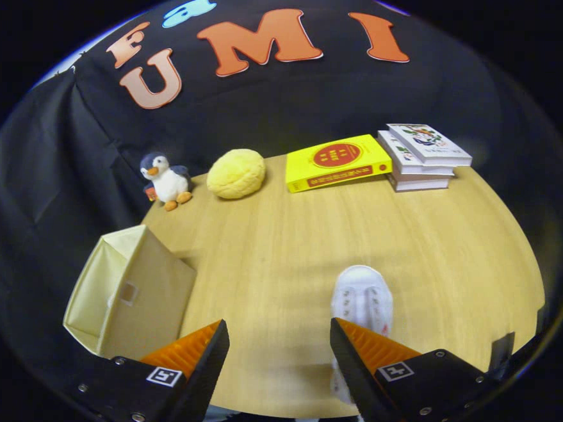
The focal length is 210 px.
the round yellow cushion measured width: 0.157 metres
the wooden table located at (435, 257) camera distance: 0.307 metres
range to the round yellow cushion: 0.506 metres
